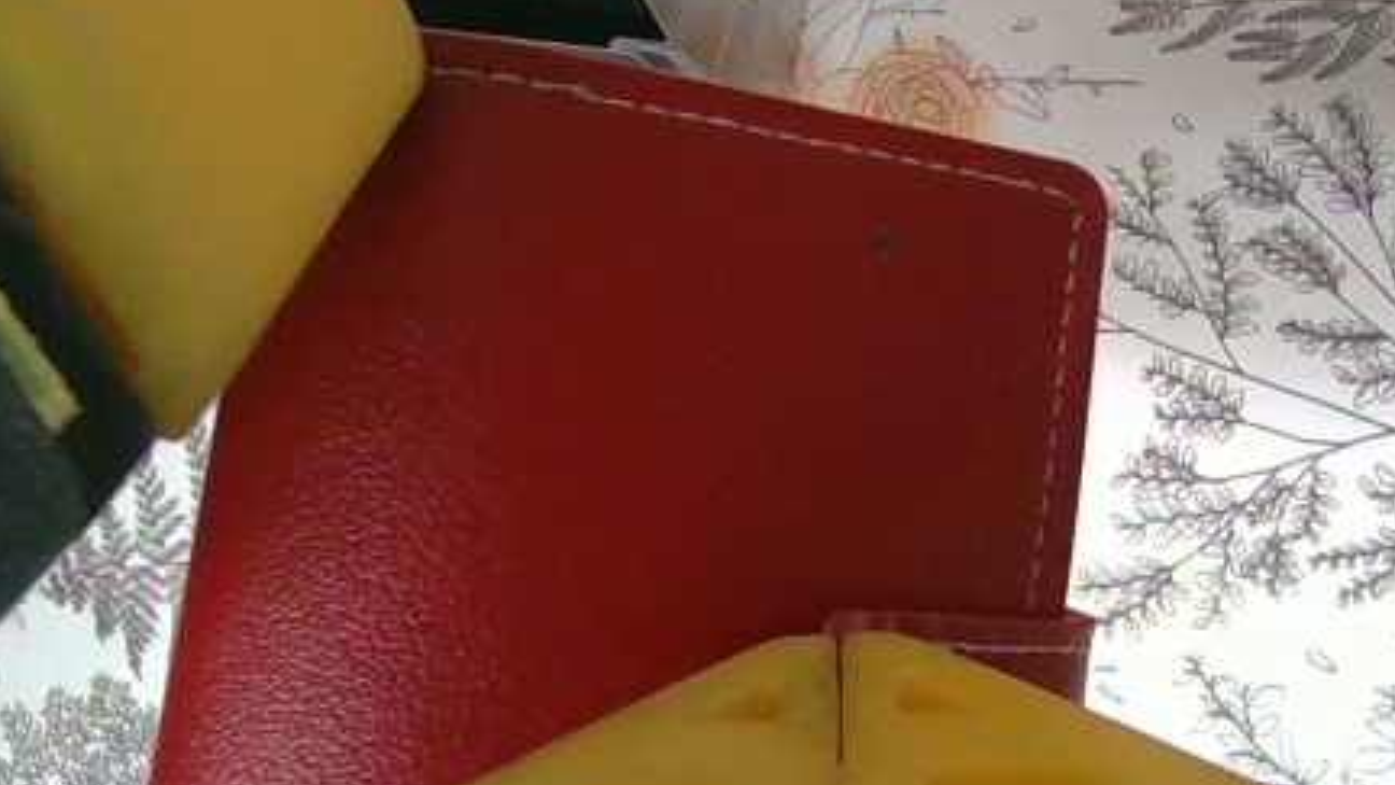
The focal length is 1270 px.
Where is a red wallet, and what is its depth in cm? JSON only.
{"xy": [657, 376], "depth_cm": 9.6}
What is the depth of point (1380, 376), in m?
0.220
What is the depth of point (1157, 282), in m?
0.235
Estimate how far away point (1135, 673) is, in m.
0.230
